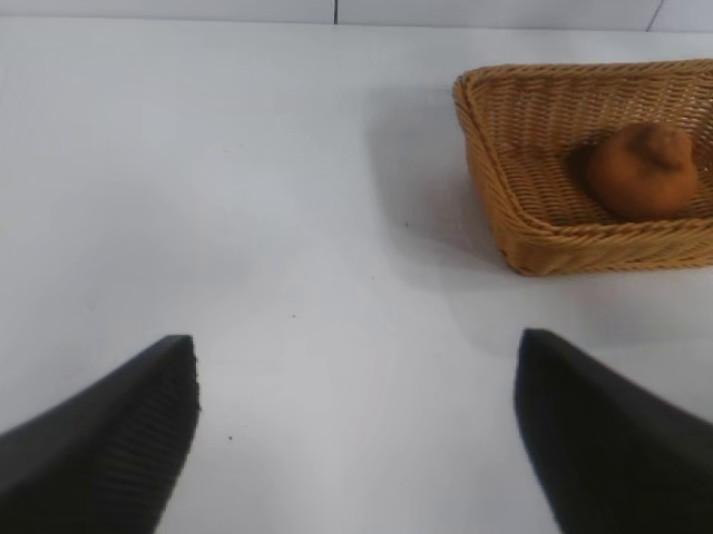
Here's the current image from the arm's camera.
Can you measure the surface at (129, 391) to the surface at (549, 366)? In inches, please. Tell me briefly.
Roughly 2.9 inches.
The surface at (47, 347) is how far from the surface at (54, 25)? In inches, please. Tell me briefly.
Somewhere around 15.3 inches.
Depth reading at the surface at (379, 218)? In inches, please. Tell me briefly.
The surface at (379, 218) sits about 18.9 inches away.
Given the surface at (549, 366) and the surface at (272, 160), return the one farther from the camera. Tell me briefly.
The more distant is the surface at (272, 160).
